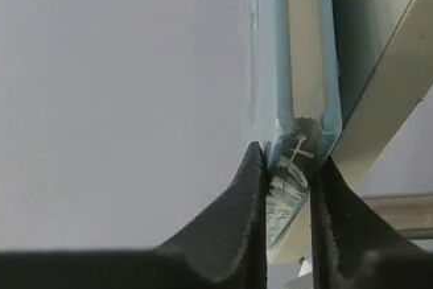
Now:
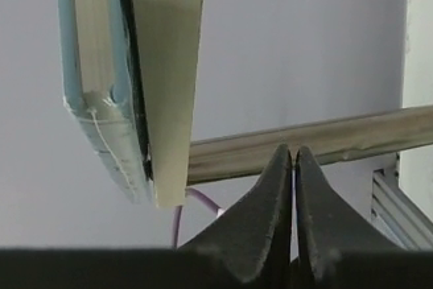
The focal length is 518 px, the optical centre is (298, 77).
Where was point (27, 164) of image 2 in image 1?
[114, 192]
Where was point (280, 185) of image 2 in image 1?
on the gripper
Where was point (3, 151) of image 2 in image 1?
[94, 177]
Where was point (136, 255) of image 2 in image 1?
on the gripper
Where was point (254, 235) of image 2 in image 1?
on the gripper
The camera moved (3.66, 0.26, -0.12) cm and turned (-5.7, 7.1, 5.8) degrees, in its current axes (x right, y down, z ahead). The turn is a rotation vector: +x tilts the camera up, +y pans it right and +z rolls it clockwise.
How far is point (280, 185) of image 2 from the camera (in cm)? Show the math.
Match in image 1: it moves with the camera, so can't triangulate
Depth by eye ≈ 10.7 cm
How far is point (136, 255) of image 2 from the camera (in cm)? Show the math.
Match in image 1: it moves with the camera, so can't triangulate
Depth by eye ≈ 3.4 cm
